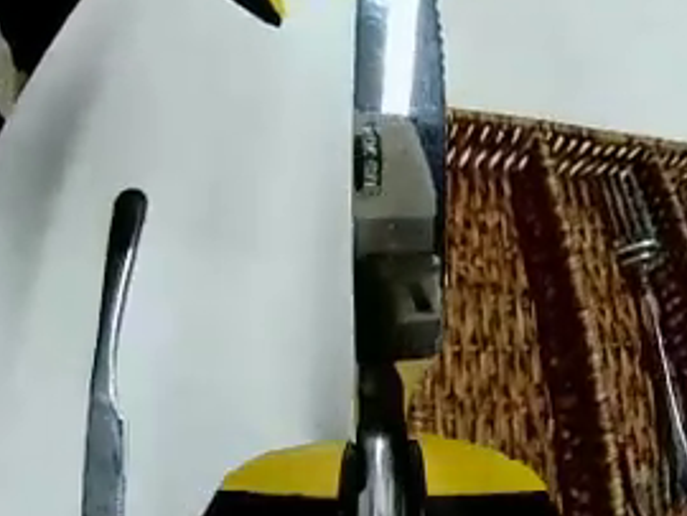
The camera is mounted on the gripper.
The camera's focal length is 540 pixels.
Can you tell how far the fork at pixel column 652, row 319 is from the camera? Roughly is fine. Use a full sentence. The estimated depth of the fork at pixel column 652, row 319 from the camera is 0.27 metres.
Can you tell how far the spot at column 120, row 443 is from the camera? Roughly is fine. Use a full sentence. The estimated depth of the spot at column 120, row 443 from the camera is 0.22 metres.
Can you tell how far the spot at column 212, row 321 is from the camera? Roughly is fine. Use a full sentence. The estimated depth of the spot at column 212, row 321 from the camera is 0.26 metres.
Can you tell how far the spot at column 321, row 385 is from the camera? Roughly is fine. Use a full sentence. The estimated depth of the spot at column 321, row 385 from the camera is 0.25 metres.
